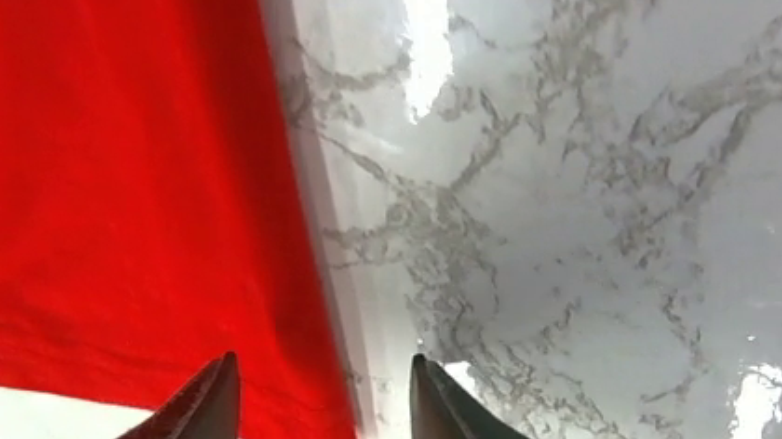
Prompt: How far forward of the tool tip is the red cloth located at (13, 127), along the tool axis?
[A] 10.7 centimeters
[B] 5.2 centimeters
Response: B

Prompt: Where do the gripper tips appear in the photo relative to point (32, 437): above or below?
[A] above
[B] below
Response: A

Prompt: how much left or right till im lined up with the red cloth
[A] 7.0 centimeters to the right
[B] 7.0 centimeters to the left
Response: B

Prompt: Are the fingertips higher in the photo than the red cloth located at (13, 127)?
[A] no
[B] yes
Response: A

